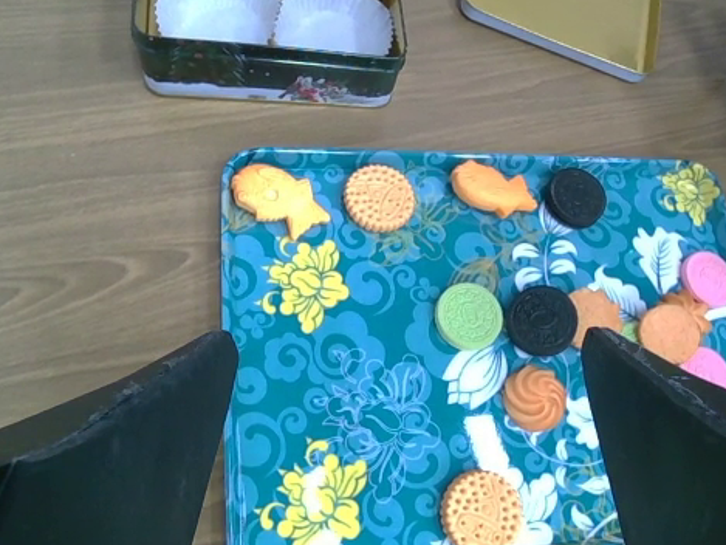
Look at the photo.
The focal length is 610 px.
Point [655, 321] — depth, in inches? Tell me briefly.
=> Close to 15.5 in.
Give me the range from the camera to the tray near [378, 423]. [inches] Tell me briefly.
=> Roughly 14.0 in.
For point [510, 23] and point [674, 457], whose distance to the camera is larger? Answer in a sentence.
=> Point [510, 23] is farther.
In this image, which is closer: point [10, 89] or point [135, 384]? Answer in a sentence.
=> Point [135, 384] is nearer the lens.
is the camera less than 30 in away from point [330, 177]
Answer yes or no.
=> Yes
